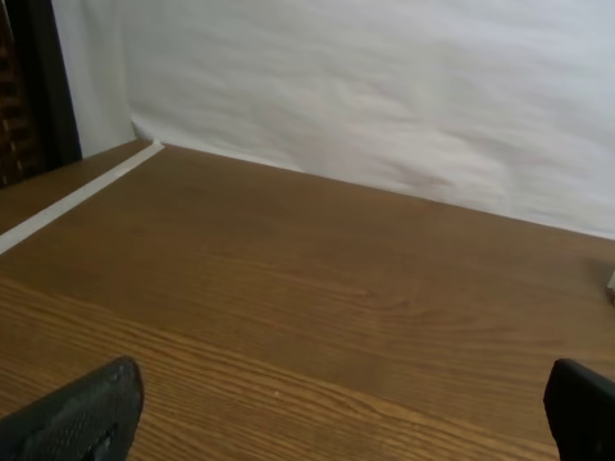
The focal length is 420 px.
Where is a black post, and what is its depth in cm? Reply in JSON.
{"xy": [35, 77], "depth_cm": 65.6}
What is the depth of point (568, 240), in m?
0.570
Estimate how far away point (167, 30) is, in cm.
64.0
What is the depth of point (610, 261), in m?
0.528
